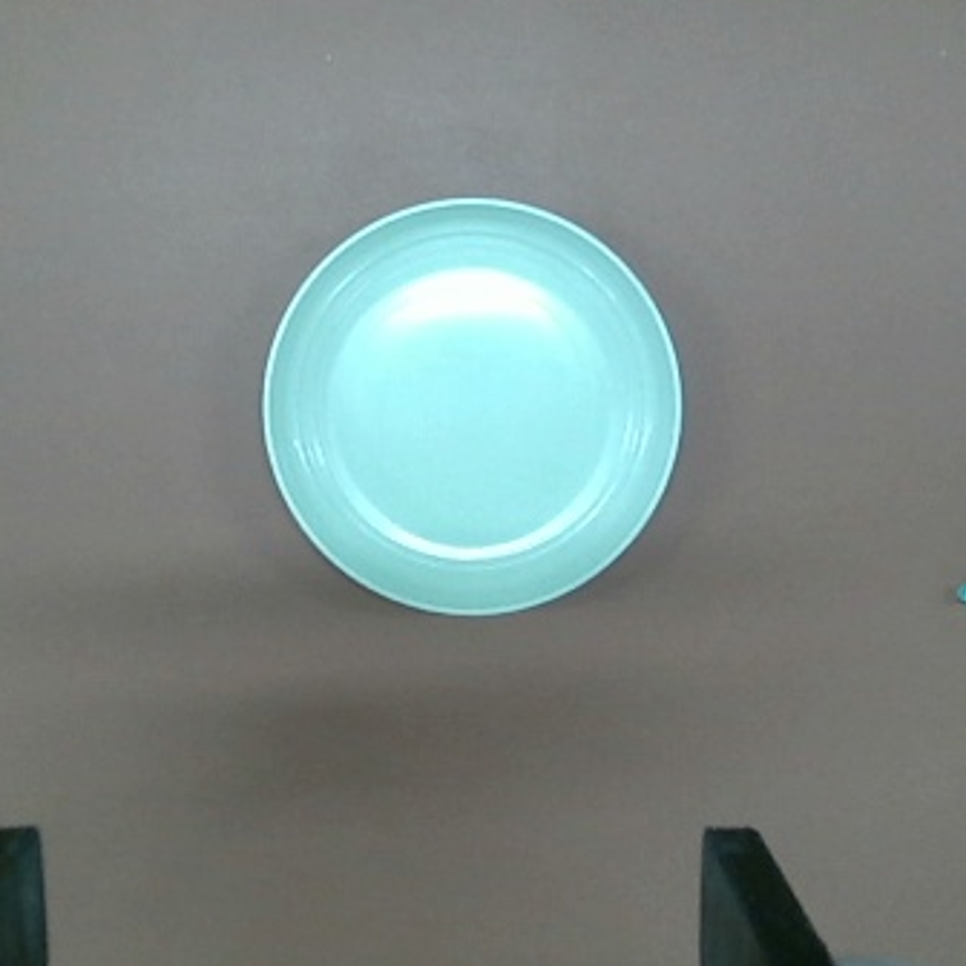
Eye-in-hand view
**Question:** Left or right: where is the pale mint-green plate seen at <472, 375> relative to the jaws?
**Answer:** right

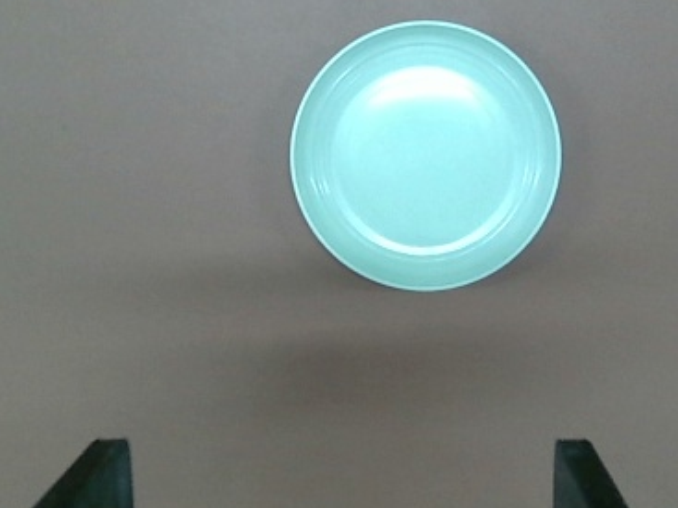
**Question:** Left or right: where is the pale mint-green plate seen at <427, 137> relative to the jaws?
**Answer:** right

